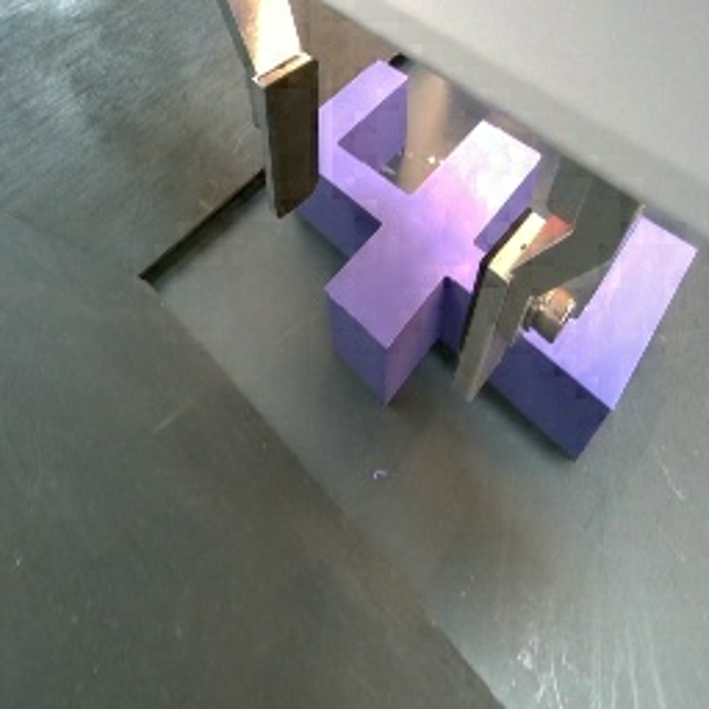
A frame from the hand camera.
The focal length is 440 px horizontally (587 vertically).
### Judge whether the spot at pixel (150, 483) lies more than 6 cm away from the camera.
Yes

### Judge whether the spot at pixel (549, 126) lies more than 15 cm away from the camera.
No

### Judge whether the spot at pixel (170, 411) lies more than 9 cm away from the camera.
Yes

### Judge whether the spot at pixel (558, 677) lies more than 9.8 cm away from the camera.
Yes

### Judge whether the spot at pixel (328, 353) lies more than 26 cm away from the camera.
No

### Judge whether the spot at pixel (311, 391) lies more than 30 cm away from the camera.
No

